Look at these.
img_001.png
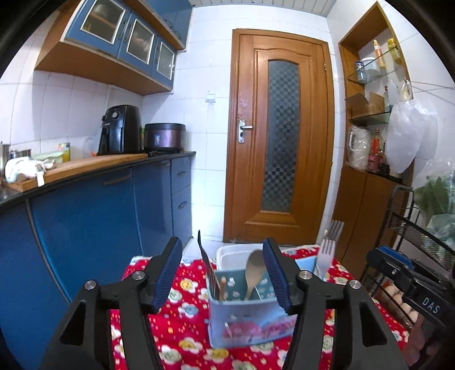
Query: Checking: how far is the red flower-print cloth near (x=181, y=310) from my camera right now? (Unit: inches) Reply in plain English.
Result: Depth: 11.1 inches.
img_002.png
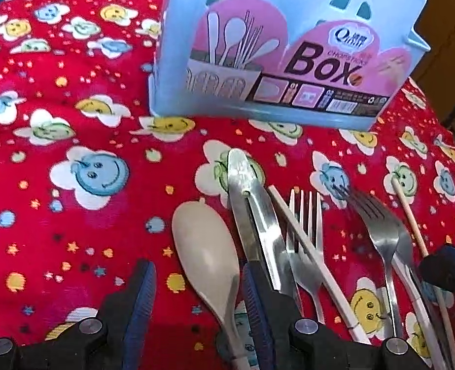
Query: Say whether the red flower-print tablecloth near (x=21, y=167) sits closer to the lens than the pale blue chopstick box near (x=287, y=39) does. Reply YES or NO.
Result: YES.
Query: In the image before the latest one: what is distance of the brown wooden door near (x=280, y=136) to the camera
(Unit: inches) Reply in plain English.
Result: Close to 50.1 inches.
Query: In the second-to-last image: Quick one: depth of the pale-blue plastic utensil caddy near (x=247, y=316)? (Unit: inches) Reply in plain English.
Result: 7.0 inches.
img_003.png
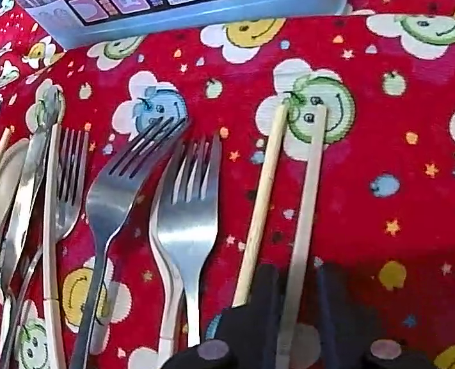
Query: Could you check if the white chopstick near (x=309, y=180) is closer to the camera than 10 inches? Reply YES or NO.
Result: YES.
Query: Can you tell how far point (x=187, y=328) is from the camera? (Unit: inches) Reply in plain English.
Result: That's 5.3 inches.
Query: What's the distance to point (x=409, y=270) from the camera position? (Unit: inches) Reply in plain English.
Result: Its depth is about 4.2 inches.
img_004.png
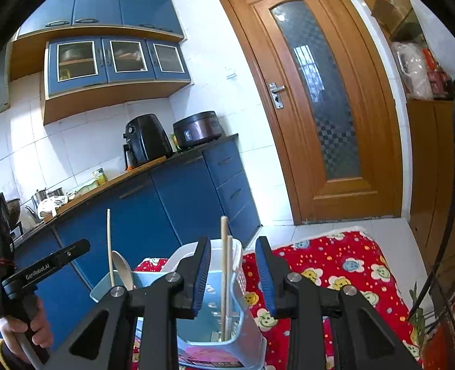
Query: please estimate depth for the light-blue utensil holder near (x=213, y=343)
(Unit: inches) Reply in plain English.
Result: Depth: 4.6 inches.
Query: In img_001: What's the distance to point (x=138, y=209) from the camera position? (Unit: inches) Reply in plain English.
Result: Roughly 28.7 inches.
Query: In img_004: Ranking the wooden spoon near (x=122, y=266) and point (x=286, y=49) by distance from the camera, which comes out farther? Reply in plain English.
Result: It's point (x=286, y=49).
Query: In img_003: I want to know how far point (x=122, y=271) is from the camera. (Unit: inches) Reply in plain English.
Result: Roughly 6.0 inches from the viewpoint.
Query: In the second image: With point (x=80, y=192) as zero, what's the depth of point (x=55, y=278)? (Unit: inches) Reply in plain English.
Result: That's about -0.8 inches.
